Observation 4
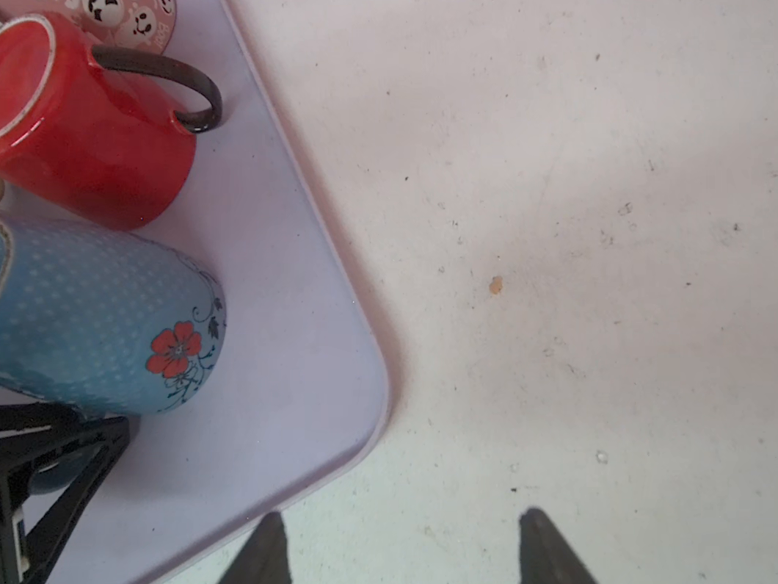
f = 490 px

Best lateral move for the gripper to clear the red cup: right.
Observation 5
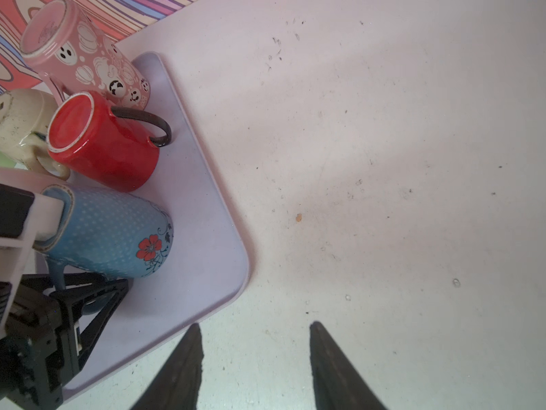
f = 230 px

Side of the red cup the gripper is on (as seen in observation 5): right
